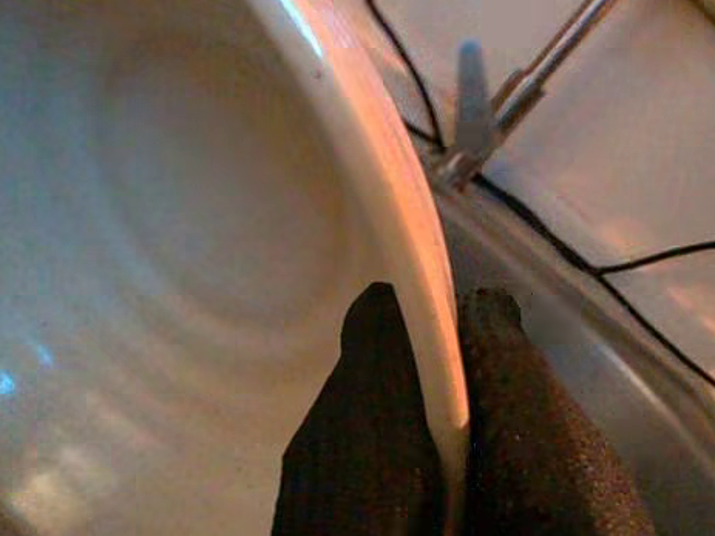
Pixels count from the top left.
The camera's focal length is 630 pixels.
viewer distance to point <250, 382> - 15.2cm
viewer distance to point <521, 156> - 47.4cm
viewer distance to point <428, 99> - 44.2cm
